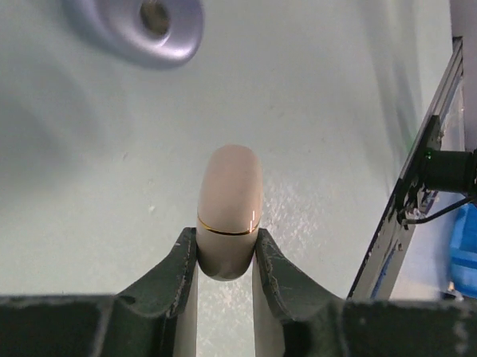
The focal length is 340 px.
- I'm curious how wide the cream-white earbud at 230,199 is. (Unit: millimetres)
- 22 mm
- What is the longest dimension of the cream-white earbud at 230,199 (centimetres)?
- 4.9 cm
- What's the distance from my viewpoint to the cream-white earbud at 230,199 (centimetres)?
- 11.4 cm
